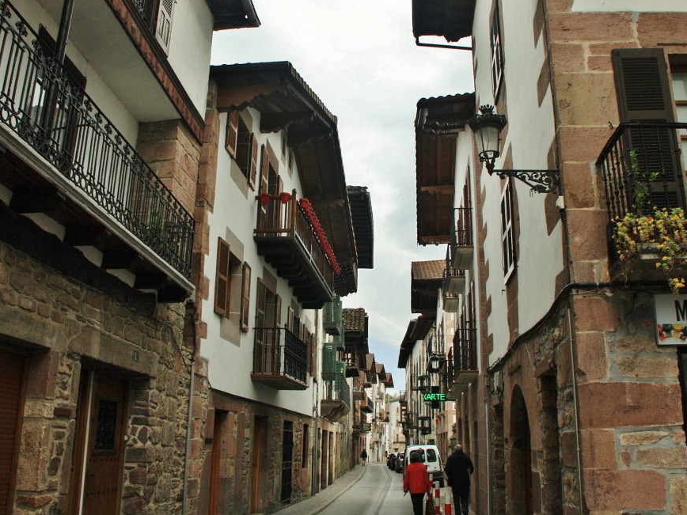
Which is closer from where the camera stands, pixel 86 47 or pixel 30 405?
pixel 30 405

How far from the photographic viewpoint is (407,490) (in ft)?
48.4

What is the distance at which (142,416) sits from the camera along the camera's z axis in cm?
894

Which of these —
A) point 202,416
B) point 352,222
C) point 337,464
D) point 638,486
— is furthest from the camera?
point 337,464

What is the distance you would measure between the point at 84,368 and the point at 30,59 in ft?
12.3

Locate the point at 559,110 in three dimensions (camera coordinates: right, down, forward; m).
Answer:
(2.22, -1.52, 6.91)

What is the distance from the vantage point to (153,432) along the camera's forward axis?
911 cm

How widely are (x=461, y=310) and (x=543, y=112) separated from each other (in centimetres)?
1251

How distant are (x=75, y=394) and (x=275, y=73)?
7200mm

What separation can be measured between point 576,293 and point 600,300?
22 cm

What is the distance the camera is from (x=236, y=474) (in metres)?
13.1

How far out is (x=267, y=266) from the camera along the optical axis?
1601cm

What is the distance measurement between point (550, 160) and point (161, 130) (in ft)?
18.9

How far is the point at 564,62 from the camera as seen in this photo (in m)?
7.05

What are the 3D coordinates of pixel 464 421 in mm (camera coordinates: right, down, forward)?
(3354, 4523, 18572)

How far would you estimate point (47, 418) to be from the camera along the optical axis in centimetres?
643

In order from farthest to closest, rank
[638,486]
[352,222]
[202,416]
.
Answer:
[352,222] → [202,416] → [638,486]

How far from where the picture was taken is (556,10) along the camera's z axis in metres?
7.27

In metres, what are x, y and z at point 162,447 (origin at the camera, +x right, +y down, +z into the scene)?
(-2.53, 2.66, 9.39)

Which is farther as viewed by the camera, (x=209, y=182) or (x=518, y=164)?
(x=209, y=182)

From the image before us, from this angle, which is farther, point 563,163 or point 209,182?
point 209,182

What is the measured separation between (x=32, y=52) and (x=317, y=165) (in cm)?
1442

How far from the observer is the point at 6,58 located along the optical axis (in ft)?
20.7
